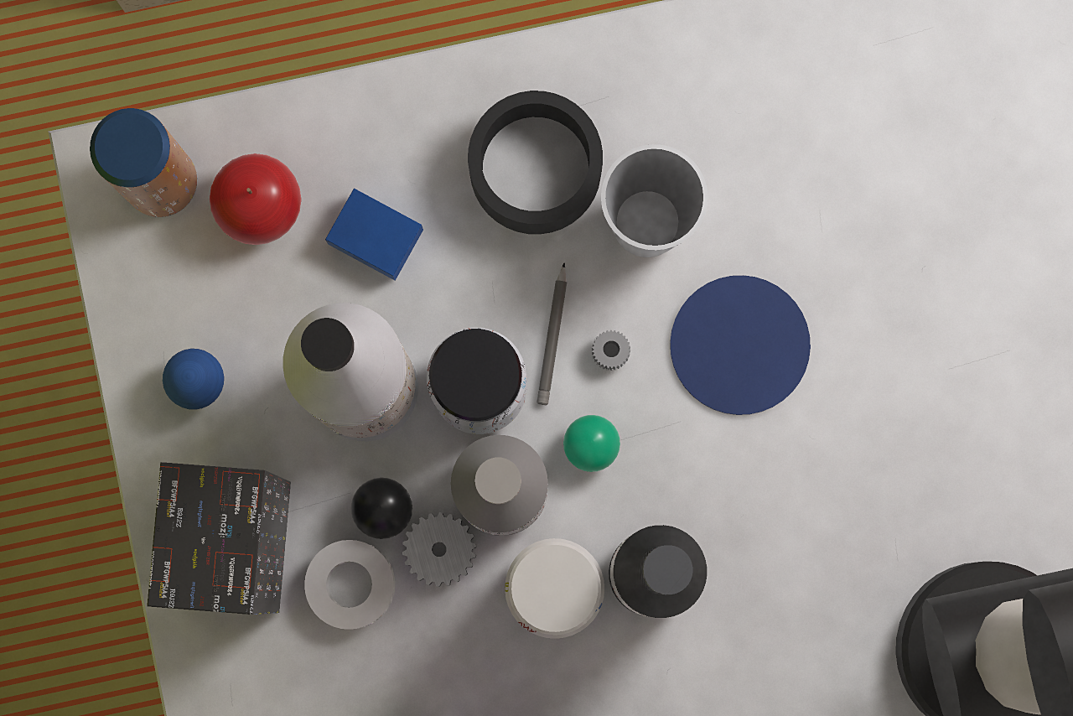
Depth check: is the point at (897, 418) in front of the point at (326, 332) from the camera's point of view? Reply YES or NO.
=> NO
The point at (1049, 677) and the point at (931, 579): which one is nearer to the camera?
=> point at (1049, 677)
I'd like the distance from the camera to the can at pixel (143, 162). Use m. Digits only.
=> 1.58
